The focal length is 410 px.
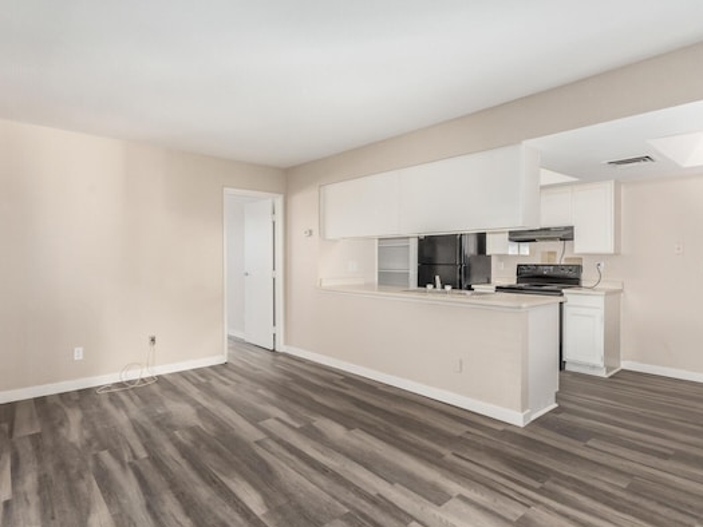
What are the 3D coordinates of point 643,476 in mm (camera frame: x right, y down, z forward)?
(1684, 1239, 2492)

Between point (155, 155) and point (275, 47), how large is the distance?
8.35 ft

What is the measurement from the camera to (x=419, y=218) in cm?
396

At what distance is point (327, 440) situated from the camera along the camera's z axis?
2798 mm

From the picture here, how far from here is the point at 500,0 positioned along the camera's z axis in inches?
76.5

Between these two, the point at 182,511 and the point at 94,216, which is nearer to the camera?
the point at 182,511

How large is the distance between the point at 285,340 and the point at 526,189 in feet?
11.3

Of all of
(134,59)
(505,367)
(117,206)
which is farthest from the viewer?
(117,206)

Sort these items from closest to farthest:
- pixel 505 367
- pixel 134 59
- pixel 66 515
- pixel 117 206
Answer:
pixel 66 515 < pixel 134 59 < pixel 505 367 < pixel 117 206

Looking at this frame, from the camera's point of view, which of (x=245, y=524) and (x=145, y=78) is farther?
(x=145, y=78)

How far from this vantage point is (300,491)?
2186 millimetres

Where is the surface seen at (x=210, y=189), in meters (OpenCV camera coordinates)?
(-1.66, -0.87, 4.65)

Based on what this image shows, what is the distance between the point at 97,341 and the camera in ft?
12.5

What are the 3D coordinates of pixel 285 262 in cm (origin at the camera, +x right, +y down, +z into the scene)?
(-89, -1, 538)

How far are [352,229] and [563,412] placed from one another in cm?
262

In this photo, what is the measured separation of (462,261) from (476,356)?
8.54ft

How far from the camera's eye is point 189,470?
2.36 m

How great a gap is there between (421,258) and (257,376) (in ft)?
10.4

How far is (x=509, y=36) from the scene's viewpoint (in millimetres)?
2254

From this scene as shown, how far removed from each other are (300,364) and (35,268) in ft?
9.34

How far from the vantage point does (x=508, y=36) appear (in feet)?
7.39

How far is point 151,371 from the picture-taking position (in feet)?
13.7

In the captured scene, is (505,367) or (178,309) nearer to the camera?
(505,367)
